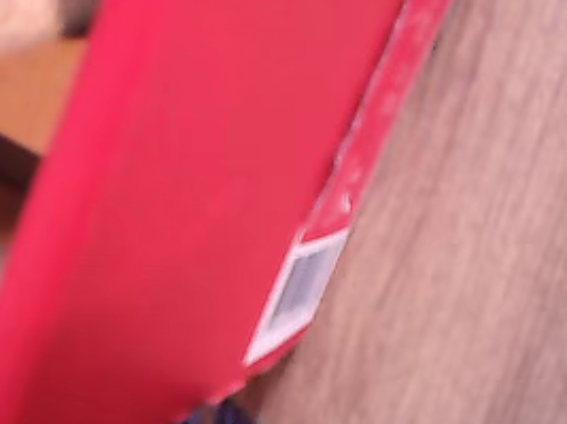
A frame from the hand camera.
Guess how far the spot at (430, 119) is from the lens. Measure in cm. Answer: The camera is 18.2 centimetres from the spot at (430, 119).
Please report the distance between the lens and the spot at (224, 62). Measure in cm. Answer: I'd estimate 8.9 centimetres.
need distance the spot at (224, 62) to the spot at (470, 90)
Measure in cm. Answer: It's about 10.0 centimetres.
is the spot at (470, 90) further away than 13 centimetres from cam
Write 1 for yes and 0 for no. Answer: 1
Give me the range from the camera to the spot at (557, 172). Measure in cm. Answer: Close to 17.6 centimetres.
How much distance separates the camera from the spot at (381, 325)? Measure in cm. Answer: I'd say 18.5 centimetres.
